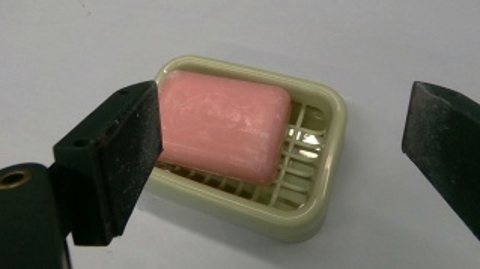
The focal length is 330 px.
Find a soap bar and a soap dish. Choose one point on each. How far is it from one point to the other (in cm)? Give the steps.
Soap bar: at (223, 114), depth ≈ 17.5 cm
Soap dish: at (279, 209), depth ≈ 17.2 cm
Difference across the image ≈ 5.8 cm
Depth difference = 17.5 − 17.2 = 0.3 cm
Distance = √(difference across the image² + depth difference²) = √(5.8² + 0.3²) = 5.8 cm
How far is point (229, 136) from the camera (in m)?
0.169
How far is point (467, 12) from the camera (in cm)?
25.4
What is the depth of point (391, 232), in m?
0.175
